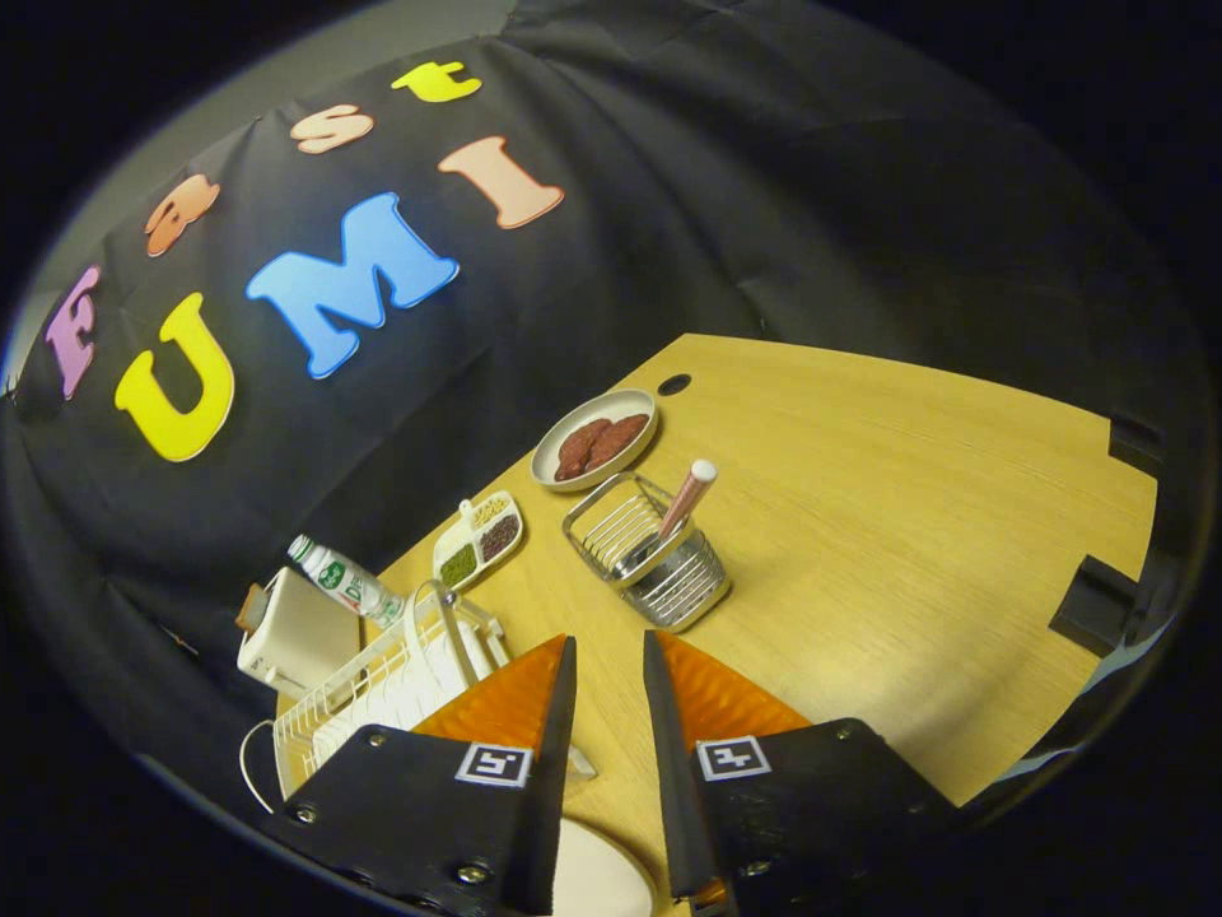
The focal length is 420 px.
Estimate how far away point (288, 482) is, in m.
0.617
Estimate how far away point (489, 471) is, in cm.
78.8
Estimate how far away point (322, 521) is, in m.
0.663
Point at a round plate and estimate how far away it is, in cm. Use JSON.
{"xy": [628, 403], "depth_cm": 56.8}
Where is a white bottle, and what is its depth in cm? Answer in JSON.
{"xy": [334, 571], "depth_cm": 41.5}
